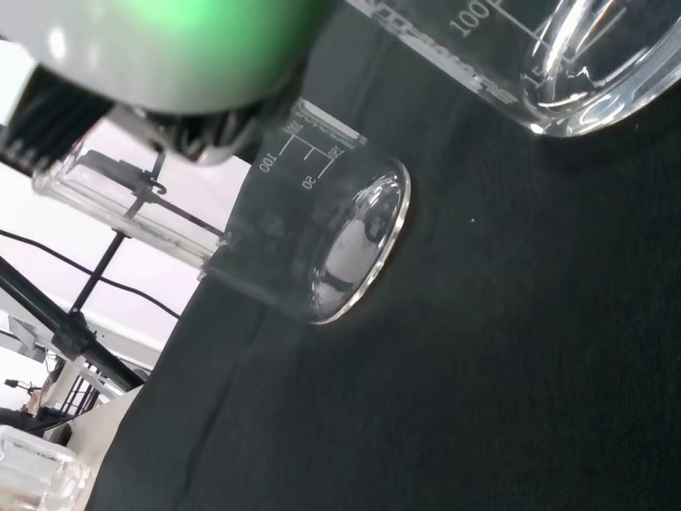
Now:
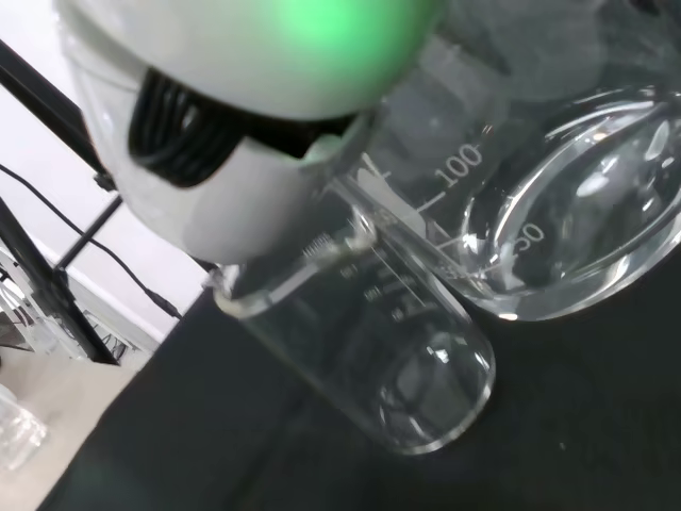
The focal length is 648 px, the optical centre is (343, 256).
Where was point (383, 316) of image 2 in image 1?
[285, 182]
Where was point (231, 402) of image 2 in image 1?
[206, 364]
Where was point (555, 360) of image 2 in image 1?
[464, 141]
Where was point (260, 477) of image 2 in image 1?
[220, 418]
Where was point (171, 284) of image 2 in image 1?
hidden
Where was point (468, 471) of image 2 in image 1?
[386, 301]
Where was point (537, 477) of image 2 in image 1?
[447, 266]
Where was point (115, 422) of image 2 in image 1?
[128, 433]
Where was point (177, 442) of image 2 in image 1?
[166, 424]
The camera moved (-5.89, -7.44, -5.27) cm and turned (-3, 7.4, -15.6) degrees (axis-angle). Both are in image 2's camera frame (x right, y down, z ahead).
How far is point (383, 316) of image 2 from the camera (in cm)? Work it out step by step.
Match in image 1: (285, 182)
Lens distortion: small
Corrected for the turn = (285, 182) rotated by (3, -7.4, 15.6) degrees = (227, 121)
Parallax in y = 121 - 316 = -195 px
Pixels from centre = 121 - 256 = -135 px
Depth = (focal length * move down - pixels from centre * move ahead) / parallax = (648 * (-7.44) - (-135) * (-5.27)) / (-195) = (-4821.12 - 711.45) / (-195) = -5532.57 / (-195) = 28.4 cm
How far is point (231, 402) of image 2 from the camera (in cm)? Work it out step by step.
Match in image 1: (206, 364)
Lens distortion: small
Corrected for the turn = (206, 364) rotated by (3, -7.4, 15.6) degrees = (97, 280)
Parallax in x = 97 - 231 = -134 px
Pixels from centre = 97 - 343 = -246 px
Depth = (focal length * move right - pixels from centre * move ahead) / parallax = (648 * (-5.89) - (-246) * (-5.27)) / (-134) = (-3816.72 - 1296.42) / (-134) = -5113.14 / (-134) = 38.2 cm
